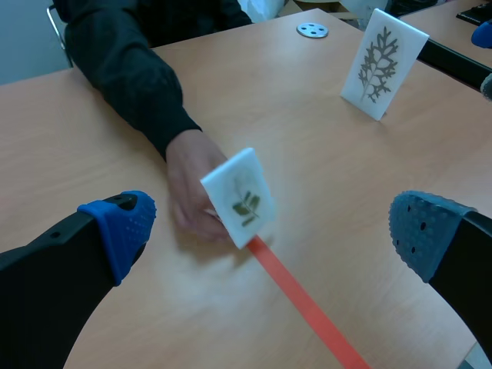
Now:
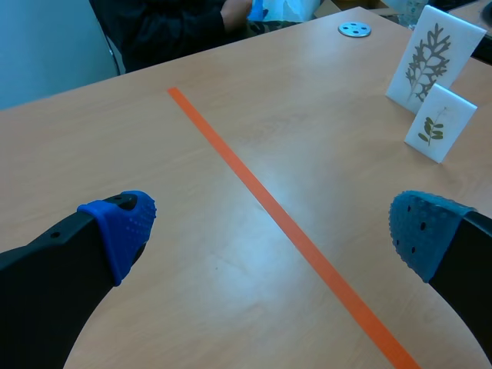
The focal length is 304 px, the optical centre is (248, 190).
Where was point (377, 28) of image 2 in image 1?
[334, 30]
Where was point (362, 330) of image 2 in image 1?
[312, 331]
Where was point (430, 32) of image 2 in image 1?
[379, 35]
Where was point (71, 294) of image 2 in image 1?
on the gripper
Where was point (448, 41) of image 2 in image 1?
[396, 44]
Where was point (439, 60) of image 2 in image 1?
[388, 62]
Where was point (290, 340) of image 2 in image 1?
[239, 345]
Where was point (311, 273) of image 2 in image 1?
[263, 274]
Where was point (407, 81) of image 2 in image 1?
[359, 82]
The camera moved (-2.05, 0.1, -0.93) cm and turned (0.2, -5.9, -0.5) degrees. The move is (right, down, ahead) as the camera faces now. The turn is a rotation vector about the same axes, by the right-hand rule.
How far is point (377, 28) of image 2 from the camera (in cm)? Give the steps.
Same point in image 1: (334, 30)
Lens distortion: small
Corrected for the turn = (334, 30) rotated by (-0.2, 5.9, 0.5) degrees = (370, 27)
Shift in x = 370 - 377 = -7 px, too small to triangulate
Depth ~ 66.7 cm
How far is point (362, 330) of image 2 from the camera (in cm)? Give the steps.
Same point in image 1: (312, 331)
Lens distortion: small
Corrected for the turn = (312, 331) rotated by (-0.2, 5.9, 0.5) degrees = (344, 337)
Shift in x = 344 - 362 = -18 px
Pixels from centre = 344 - 248 = 96 px
Depth = (focal length * move right - pixels from centre * move ahead) / shift = (304 * (-2.05) - 96 * (-0.93)) / (-18) = (-623.2 - (-89.28)) / (-18) = -533.92 / (-18) = 29.7 cm
